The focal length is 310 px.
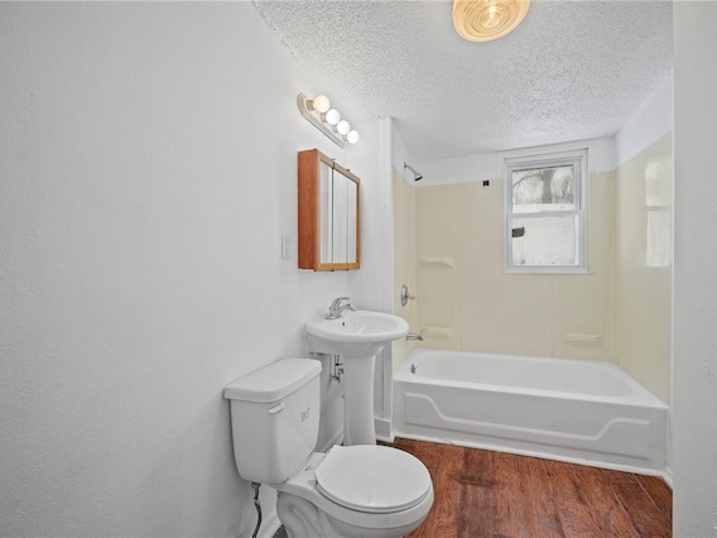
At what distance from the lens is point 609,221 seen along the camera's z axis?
2.48m

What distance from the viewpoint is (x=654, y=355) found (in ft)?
6.19

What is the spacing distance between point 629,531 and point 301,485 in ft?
4.88

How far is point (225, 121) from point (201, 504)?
4.17 feet

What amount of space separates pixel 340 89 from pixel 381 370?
71.8 inches

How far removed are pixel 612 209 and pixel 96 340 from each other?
324cm

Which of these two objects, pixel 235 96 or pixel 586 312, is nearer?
pixel 235 96

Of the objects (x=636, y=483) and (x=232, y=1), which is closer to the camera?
(x=232, y=1)

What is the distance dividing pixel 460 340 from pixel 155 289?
259 centimetres

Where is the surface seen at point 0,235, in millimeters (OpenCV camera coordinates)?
(-659, -62, 600)

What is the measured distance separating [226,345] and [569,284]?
2.68 m

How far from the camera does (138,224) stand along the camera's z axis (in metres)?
0.83

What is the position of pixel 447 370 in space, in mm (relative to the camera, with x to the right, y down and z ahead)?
(802, 911, 2789)

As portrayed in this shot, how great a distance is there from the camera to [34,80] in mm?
648

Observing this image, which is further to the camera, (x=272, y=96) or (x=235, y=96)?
(x=272, y=96)

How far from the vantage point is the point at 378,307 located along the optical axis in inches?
84.6

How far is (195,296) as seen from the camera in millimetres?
1000

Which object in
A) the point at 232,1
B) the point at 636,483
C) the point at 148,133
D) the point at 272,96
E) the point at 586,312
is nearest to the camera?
the point at 148,133

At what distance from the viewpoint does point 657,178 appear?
183 cm

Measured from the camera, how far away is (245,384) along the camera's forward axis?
3.69 ft

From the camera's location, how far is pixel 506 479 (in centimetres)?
173

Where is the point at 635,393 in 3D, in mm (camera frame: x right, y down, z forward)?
(1751, 785, 1929)

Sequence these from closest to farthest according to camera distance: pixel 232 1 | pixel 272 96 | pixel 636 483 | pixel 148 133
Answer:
1. pixel 148 133
2. pixel 232 1
3. pixel 272 96
4. pixel 636 483
